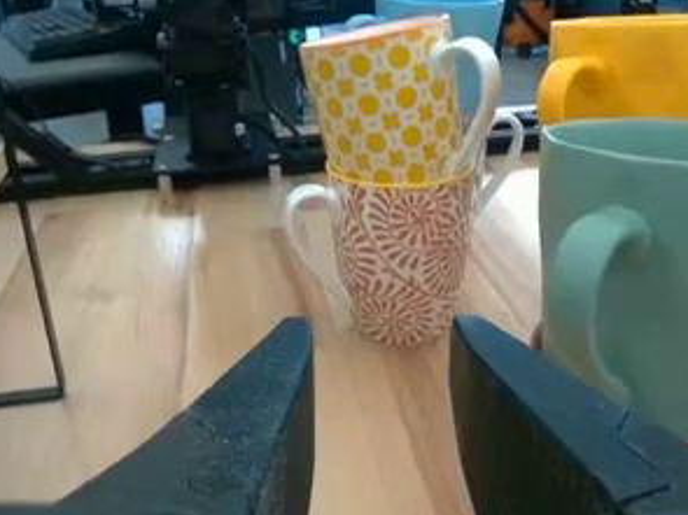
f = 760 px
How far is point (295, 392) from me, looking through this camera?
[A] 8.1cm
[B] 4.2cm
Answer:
[A] 8.1cm
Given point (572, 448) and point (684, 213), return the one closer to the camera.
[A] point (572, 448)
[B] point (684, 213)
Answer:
[A] point (572, 448)
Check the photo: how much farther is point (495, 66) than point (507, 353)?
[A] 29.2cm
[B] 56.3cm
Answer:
[A] 29.2cm
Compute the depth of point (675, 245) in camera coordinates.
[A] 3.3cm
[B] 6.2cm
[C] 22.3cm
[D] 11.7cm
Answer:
[C] 22.3cm
